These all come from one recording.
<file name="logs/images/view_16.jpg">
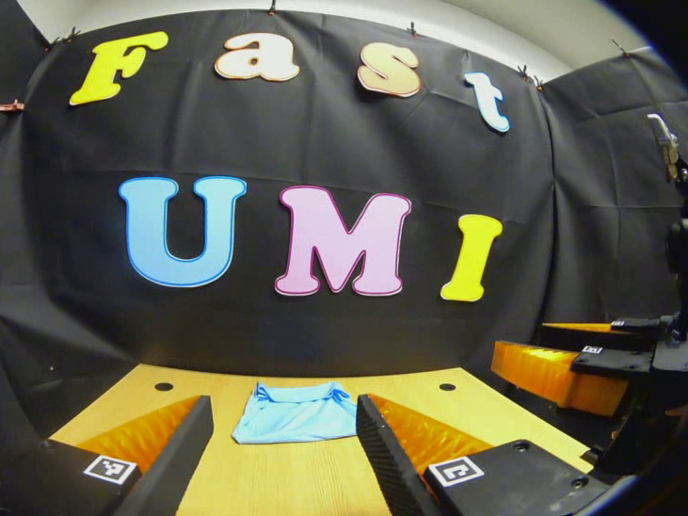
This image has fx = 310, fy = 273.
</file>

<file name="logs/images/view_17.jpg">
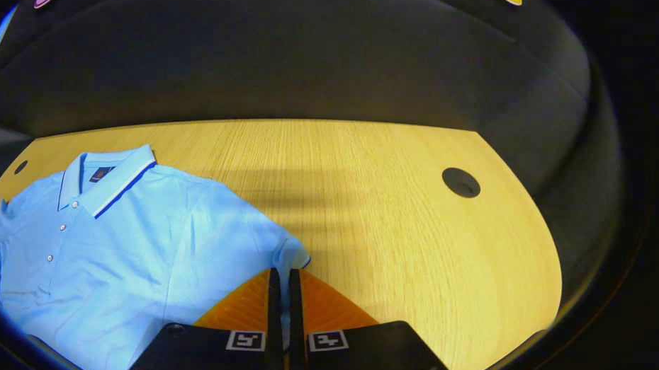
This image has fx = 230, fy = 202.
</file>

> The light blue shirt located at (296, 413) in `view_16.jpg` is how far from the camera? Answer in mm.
648
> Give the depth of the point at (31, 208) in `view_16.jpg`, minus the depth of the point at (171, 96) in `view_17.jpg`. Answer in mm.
272
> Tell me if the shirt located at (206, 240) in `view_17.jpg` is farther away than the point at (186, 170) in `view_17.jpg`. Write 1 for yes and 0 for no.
0
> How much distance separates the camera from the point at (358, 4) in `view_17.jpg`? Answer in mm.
162
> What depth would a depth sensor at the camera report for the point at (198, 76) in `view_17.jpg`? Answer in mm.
215
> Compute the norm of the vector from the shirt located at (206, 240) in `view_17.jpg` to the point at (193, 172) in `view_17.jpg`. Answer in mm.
103
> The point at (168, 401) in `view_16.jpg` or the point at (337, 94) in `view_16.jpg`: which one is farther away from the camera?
point at (337, 94) in `view_16.jpg`
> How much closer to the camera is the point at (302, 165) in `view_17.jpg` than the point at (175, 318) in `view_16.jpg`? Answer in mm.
454
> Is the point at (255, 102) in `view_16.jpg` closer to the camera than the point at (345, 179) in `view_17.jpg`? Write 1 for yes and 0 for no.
0
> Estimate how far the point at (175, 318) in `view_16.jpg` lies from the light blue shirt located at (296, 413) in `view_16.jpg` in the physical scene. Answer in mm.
433
